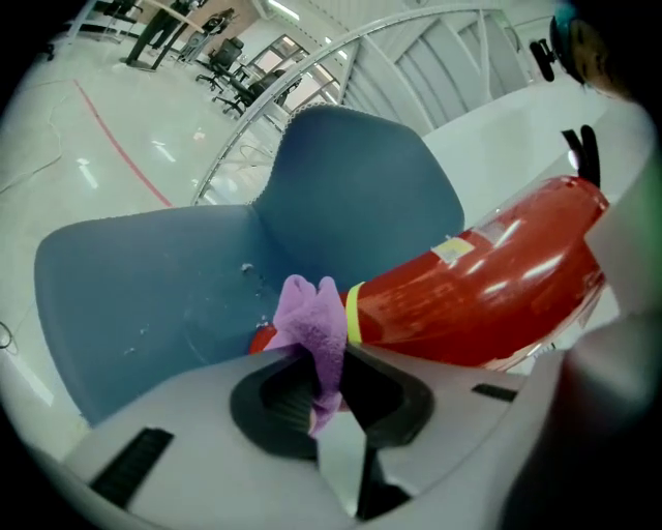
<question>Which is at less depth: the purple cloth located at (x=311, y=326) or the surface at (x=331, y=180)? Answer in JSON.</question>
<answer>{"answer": "purple cloth located at (x=311, y=326)"}</answer>
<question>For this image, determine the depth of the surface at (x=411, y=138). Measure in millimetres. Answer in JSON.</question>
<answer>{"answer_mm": 245}</answer>
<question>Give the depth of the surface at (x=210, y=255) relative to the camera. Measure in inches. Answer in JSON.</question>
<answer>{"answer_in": 7.6}</answer>
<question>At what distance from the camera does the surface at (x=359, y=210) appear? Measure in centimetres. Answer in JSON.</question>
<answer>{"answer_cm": 27.6}</answer>
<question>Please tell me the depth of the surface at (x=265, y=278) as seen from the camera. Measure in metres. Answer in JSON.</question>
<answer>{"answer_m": 0.247}</answer>
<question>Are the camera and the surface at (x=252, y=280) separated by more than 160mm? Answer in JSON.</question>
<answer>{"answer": true}</answer>
